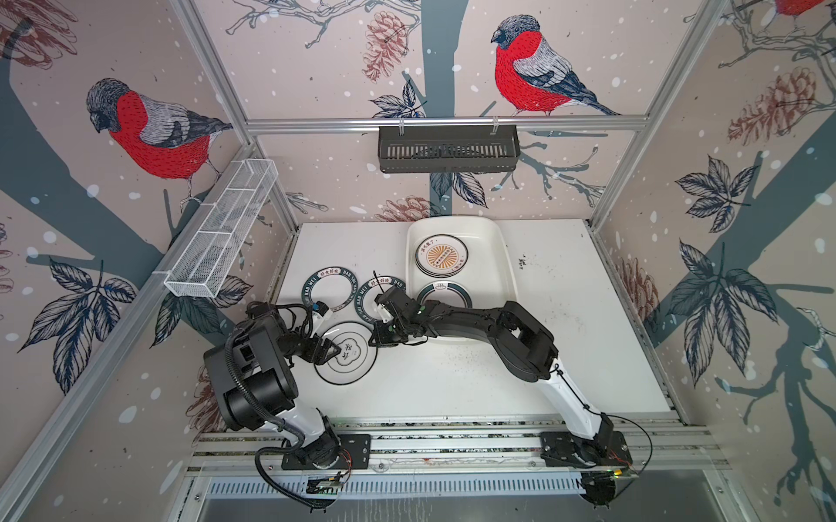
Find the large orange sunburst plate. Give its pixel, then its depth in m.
(438, 256), 1.103 m
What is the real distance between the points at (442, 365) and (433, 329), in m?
0.226
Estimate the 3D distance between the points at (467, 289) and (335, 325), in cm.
42.0
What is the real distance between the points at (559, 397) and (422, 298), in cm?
50.2
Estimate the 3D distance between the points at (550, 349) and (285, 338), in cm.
59.2
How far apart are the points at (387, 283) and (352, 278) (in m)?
0.121
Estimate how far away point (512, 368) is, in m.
0.577
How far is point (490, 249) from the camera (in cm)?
114.5
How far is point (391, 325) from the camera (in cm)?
82.7
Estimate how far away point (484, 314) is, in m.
0.624
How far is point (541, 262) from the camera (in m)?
1.106
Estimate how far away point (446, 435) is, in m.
0.783
